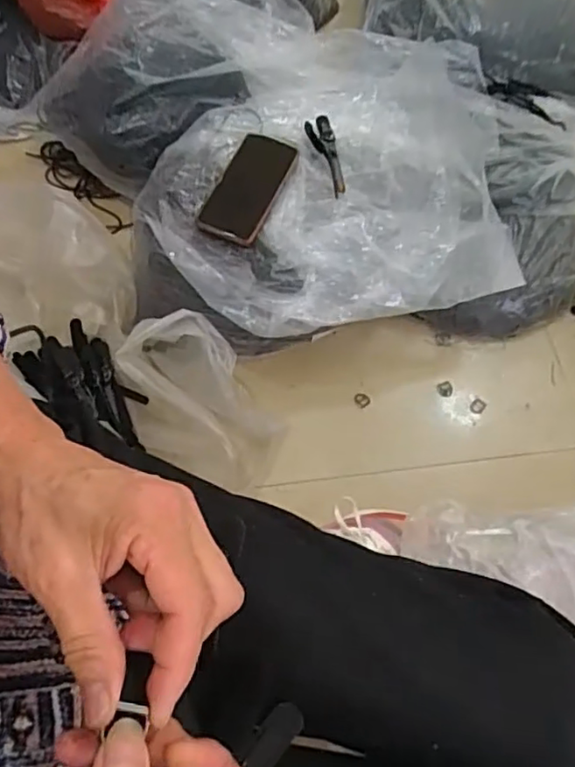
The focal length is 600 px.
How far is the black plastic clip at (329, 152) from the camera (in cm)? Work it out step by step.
Edges: (314, 120), (344, 192)
Physical size across the view ≈ 10.4 cm
Size in pixels = √((344 − 314)² + (192 − 120)²) = 78 px
Distance = focal length × physical size ÷ size in pixels = 600 × 10.4 ÷ 78 = 80.0 cm
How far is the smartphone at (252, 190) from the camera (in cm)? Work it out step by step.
Edges: (274, 138), (220, 238)
Physical size across the view ≈ 14.3 cm
Size in pixels = √((274 − 220)² + (238 − 138)²) = 114 px
Distance = focal length × physical size ÷ size in pixels = 600 × 14.3 ÷ 114 = 75.3 cm
